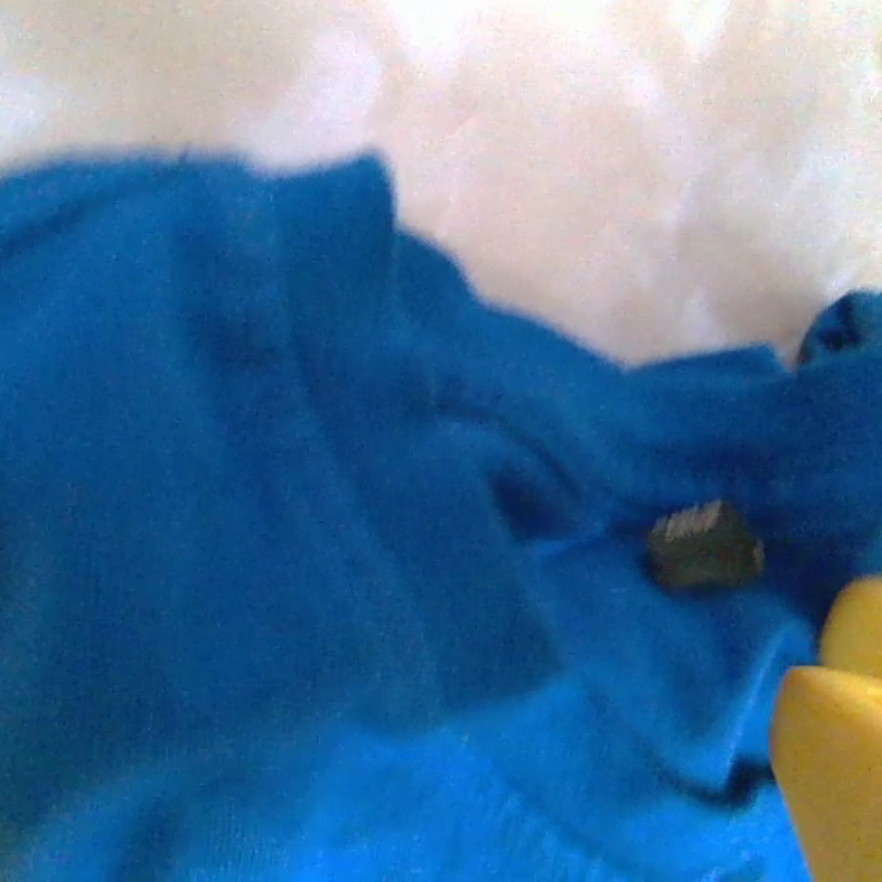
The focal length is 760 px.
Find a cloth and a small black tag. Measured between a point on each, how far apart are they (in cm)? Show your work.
Cloth: at (72, 495), depth ≈ 7.6 cm
Small black tag: at (703, 545), depth ≈ 12.2 cm
Offset in the image plane ≈ 8.3 cm
Depth offset = 12.2 - 7.6 = 4.6 cm
Total distance = √(offset in the image plane² + depth offset²) = √(8.3² + 4.6²) = 9.5 cm
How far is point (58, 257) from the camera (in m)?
0.083
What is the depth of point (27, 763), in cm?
7.4
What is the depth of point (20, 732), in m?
0.074
